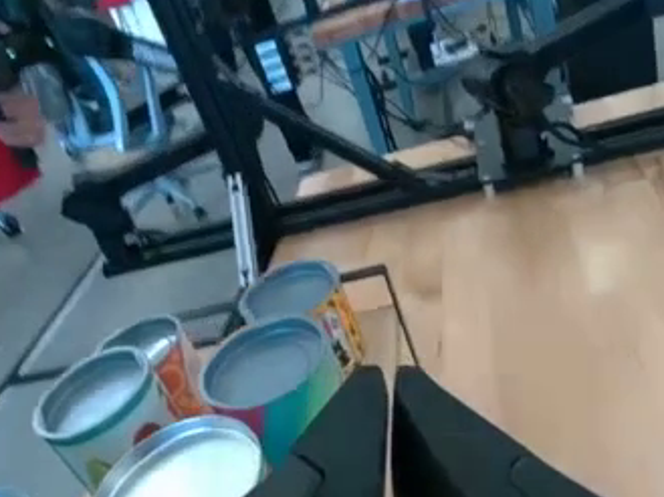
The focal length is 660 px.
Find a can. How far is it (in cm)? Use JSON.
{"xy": [101, 409], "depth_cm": 33.6}
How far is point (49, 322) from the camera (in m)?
2.936
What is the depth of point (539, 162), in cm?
80.3
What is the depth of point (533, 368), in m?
0.552
